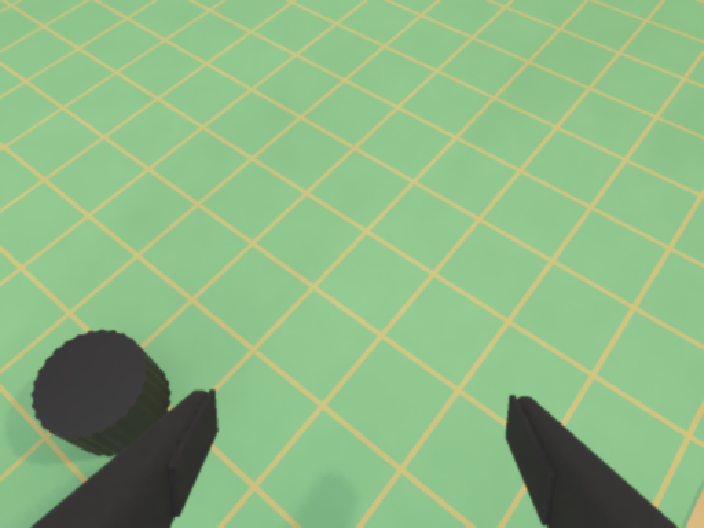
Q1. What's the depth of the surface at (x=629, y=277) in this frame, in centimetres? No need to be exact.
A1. That's 24 centimetres.

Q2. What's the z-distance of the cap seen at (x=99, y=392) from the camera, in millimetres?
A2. The cap seen at (x=99, y=392) sits about 188 millimetres away.

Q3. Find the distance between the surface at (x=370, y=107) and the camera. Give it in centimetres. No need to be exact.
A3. About 30 centimetres from the camera.

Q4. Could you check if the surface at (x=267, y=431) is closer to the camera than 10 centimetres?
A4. Nope.

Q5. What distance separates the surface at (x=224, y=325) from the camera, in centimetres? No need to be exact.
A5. That's 23 centimetres.

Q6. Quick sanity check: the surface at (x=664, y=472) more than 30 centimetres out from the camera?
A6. Nope.

